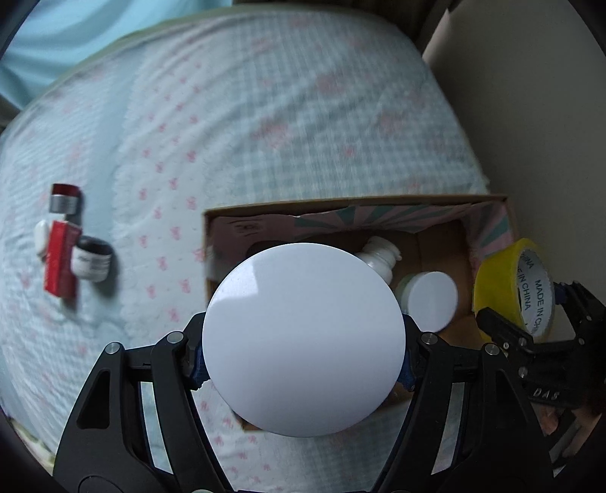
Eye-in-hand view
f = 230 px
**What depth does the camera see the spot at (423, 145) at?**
297 millimetres

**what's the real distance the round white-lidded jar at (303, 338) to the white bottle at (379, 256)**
168 millimetres

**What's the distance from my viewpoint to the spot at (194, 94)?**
271 millimetres

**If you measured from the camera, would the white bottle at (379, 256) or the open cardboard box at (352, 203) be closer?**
the open cardboard box

